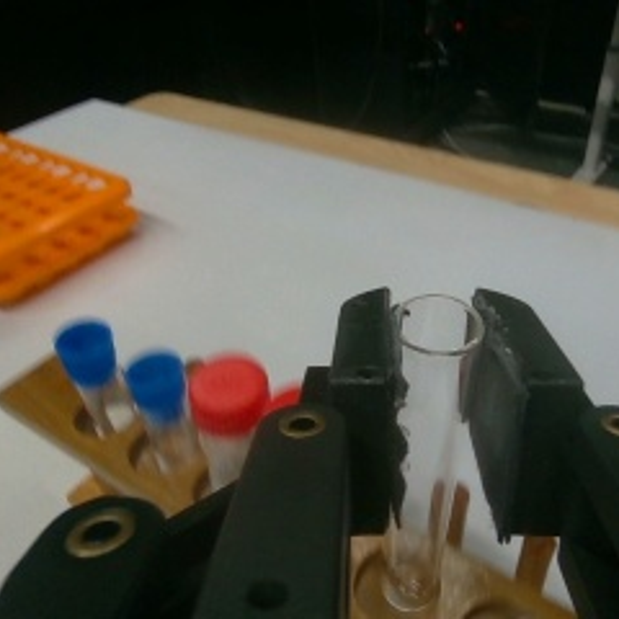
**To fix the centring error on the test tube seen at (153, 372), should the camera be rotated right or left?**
left

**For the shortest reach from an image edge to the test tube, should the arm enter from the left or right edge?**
left

